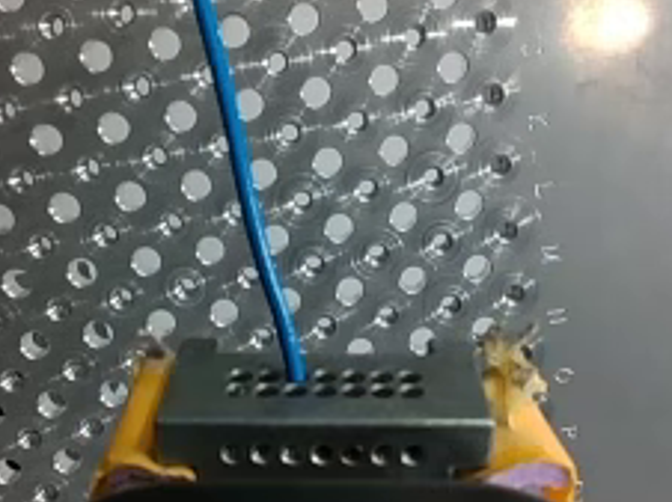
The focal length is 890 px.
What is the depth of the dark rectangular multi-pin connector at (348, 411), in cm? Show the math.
True span ≈ 4.1 cm
Edge pixels: (159, 411), (489, 411)
Span in pixels = 489 - 159 = 330 px
Depth = focal length × true span / span in pixels = 890 × 4.1 / 330 = 11.1 cm
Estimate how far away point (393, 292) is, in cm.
30.4
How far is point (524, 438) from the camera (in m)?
0.11
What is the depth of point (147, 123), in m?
0.27
